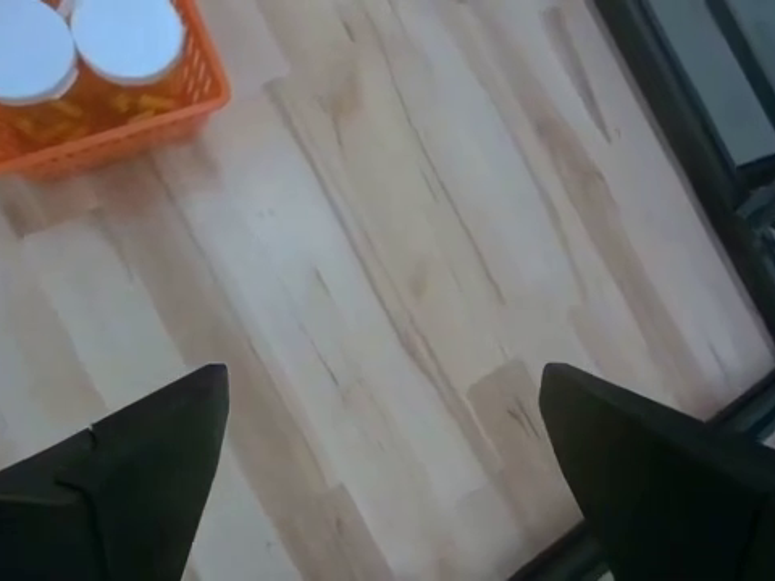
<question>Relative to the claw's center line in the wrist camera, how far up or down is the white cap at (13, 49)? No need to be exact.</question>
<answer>0.07 meters up</answer>
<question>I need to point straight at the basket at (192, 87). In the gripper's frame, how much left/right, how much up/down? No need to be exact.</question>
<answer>0.09 meters left; 0.06 meters up</answer>
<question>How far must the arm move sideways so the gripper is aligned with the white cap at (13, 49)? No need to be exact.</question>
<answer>0.14 meters left</answer>
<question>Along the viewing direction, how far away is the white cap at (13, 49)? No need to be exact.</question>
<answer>0.21 meters</answer>
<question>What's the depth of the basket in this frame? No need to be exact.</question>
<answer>0.27 meters</answer>
